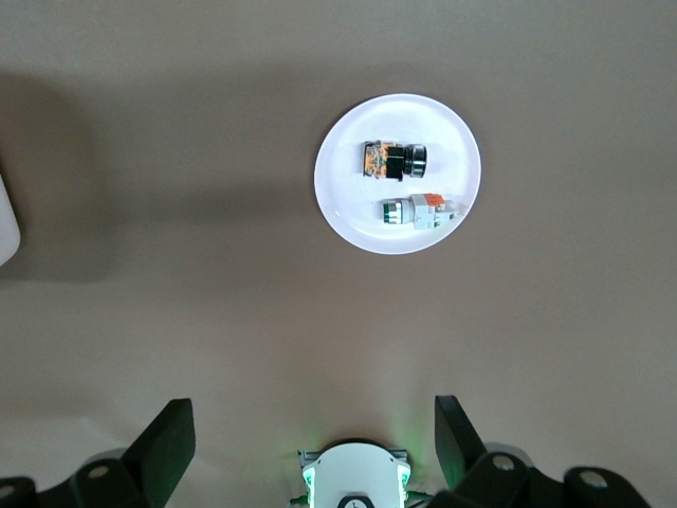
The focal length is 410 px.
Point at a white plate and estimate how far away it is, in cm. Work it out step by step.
Pixel: (405, 119)
Edges: (315, 174), (479, 174)
Size in the image = 479 − 315 = 164 px
True size ≈ 18.3 cm
Depth = focal length × true size / size in the image = 410 × 18.3 / 164 = 45.8 cm
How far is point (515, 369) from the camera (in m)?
0.61
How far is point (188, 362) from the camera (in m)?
0.61
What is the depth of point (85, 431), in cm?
68.6
